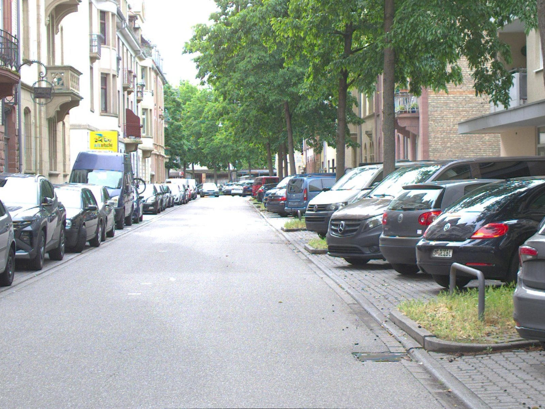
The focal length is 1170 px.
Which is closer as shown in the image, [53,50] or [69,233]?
[69,233]

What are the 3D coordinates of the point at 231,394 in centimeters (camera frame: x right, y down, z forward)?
(-30, 137, 851)

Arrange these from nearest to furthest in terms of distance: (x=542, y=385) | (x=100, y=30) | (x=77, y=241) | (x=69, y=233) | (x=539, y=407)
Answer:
(x=539, y=407), (x=542, y=385), (x=69, y=233), (x=77, y=241), (x=100, y=30)

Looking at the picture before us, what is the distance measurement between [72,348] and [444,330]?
3.46 meters

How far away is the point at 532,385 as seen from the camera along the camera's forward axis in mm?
8840

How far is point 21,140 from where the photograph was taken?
119 feet

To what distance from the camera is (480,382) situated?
29.6 ft

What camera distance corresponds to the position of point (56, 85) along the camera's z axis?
41254mm

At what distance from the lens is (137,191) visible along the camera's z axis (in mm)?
39686

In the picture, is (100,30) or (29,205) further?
(100,30)

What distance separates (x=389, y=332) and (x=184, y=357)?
8.69ft

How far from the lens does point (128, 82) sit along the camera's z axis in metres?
71.9

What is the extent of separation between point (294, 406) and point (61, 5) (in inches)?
1385

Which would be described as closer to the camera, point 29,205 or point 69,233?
point 29,205

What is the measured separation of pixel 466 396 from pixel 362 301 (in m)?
6.54

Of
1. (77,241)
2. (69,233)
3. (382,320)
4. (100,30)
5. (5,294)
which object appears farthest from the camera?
(100,30)

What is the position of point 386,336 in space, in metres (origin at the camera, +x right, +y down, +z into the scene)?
(1.14, 1.30, 11.63)

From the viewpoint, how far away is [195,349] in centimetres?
1080

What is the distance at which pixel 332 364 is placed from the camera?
32.7 ft

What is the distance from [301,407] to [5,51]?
2697 cm

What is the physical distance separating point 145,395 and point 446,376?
8.46 feet

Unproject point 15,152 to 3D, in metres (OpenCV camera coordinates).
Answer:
(-7.60, -1.53, 34.32)

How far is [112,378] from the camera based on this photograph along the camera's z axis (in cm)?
906
